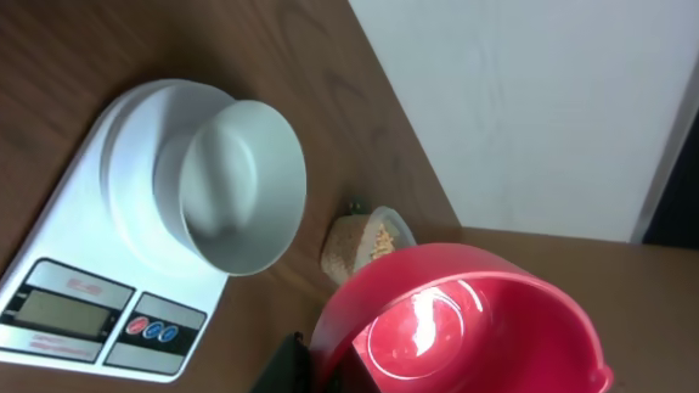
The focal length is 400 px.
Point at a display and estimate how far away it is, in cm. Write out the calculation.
Pixel: (51, 310)
Endpoints: (23, 304), (103, 321)
Size in pixels = √((103 - 23)² + (321 - 304)²) = 82 px
Physical size ≈ 4.9 cm
Depth = focal length · physical size / size in pixels = 400 · 4.9 / 82 = 23.9 cm
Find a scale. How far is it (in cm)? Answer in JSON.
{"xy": [100, 308], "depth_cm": 25.9}
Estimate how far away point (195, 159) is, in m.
0.281
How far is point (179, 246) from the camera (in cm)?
27.9
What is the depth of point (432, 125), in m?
0.674
